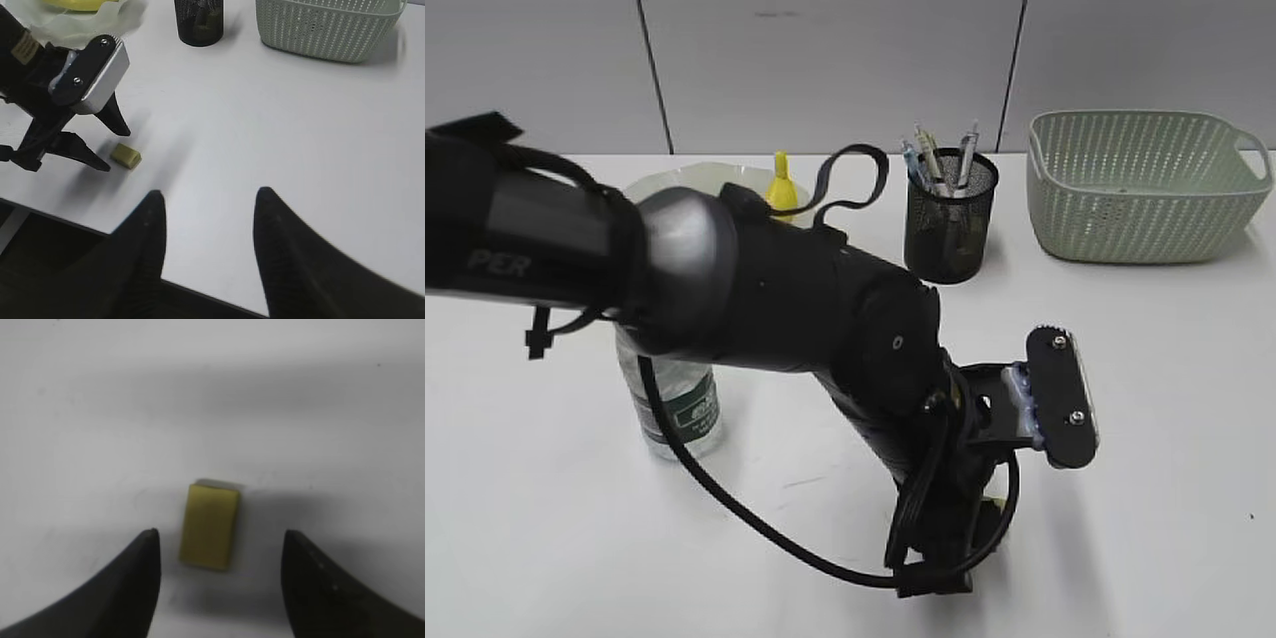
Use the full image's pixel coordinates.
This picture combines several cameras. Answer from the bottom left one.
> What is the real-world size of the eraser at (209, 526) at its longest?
I make the eraser at (209, 526) about 1.5 inches.
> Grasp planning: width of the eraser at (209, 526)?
It's about 0.9 inches across.
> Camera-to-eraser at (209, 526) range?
Its depth is about 5.3 inches.
